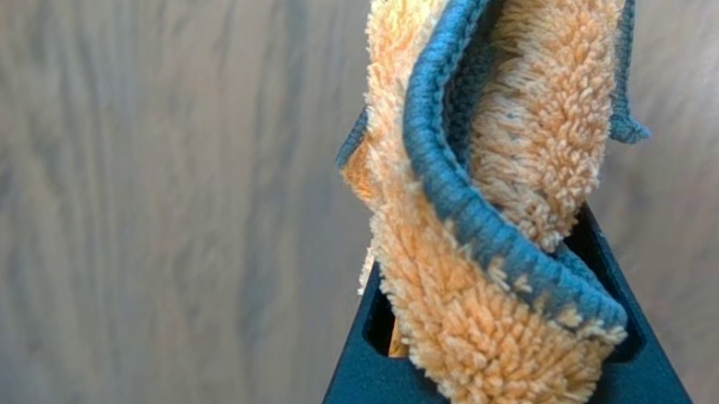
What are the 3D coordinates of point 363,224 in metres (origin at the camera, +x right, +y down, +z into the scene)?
(0.003, 0.012, 0.323)

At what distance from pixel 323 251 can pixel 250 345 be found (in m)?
0.087

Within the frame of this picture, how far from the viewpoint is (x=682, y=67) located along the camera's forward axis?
0.770 ft

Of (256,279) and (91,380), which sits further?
(91,380)

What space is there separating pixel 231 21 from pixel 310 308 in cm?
16.5

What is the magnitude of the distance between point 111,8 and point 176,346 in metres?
0.210

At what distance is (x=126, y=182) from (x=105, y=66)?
68 millimetres

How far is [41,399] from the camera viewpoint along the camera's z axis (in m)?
0.472

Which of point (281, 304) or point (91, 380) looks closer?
point (281, 304)

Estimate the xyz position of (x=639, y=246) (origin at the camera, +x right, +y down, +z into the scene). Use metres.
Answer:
(0.132, 0.021, 0.267)

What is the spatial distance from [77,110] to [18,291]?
150mm

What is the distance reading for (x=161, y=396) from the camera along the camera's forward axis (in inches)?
16.70

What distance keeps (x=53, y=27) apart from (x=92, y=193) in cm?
10.0

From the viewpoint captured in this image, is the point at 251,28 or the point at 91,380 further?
the point at 91,380

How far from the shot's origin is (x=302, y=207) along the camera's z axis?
1.105 feet

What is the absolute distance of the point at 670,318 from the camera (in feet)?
0.891

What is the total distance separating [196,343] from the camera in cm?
39.8

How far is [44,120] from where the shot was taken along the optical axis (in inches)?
15.38

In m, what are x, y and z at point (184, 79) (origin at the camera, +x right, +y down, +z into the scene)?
(-0.095, -0.068, 0.342)

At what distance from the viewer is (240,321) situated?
37.8 cm

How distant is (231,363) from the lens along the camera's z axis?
39.2cm
